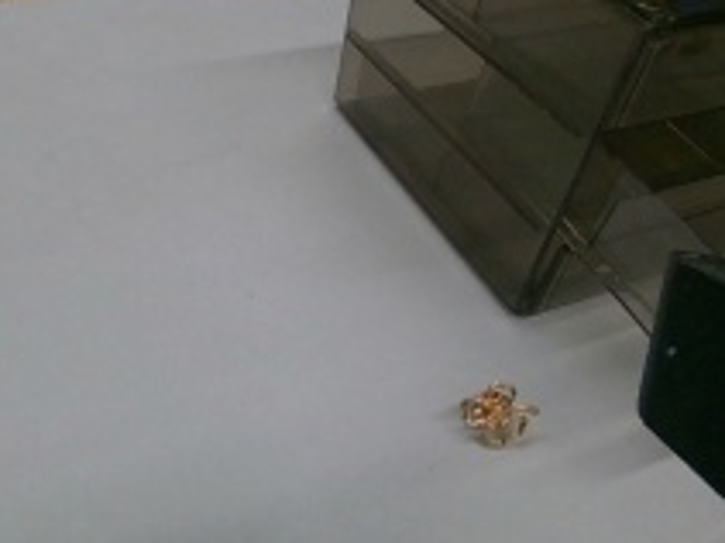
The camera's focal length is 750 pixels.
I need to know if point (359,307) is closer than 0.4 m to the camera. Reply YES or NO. YES
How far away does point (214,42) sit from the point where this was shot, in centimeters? about 36.4 cm
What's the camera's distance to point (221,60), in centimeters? about 35.3 cm
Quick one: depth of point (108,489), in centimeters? about 18.9 cm
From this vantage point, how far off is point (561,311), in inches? about 10.5 in
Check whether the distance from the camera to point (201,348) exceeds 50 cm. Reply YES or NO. NO
